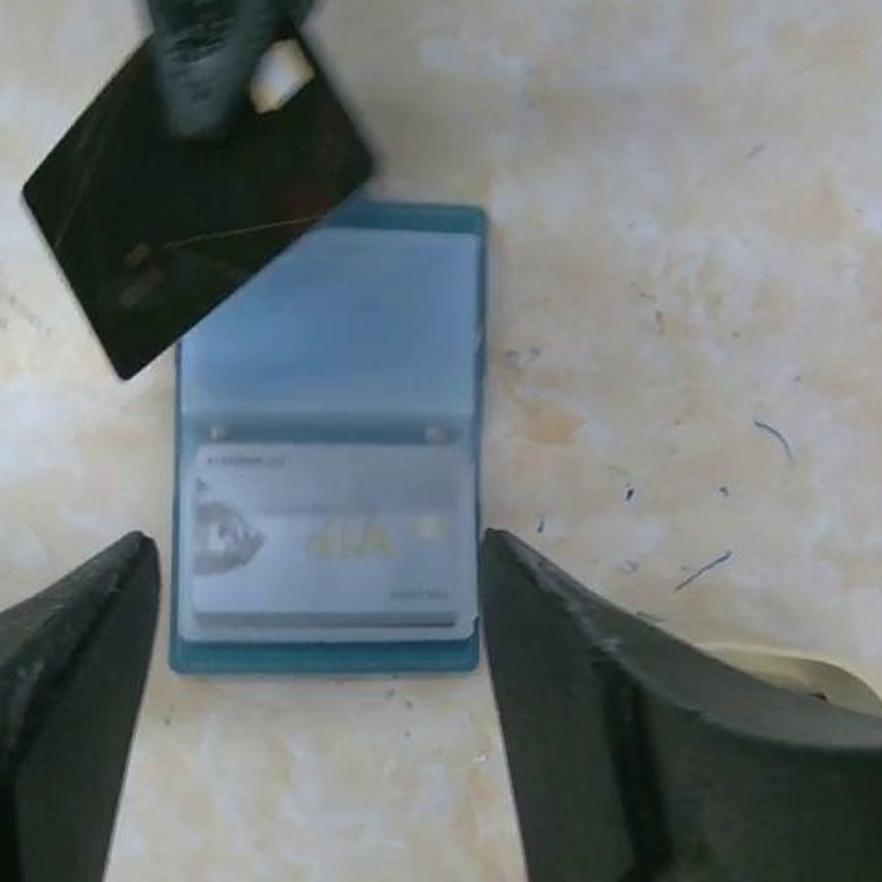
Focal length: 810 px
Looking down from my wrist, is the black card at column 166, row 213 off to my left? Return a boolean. True
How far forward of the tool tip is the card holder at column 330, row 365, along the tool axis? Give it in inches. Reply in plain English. The approach depth from the fingertips to the card holder at column 330, row 365 is about 4.3 in.
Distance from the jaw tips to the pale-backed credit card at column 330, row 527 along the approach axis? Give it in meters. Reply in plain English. Along the gripper's pointing direction, the pale-backed credit card at column 330, row 527 lies ahead of the fingertips by 0.066 m.
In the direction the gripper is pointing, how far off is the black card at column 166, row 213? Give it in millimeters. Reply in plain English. For the fingertips to be even with the black card at column 166, row 213, the arm must advance 64 mm.
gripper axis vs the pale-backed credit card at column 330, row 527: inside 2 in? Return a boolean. False
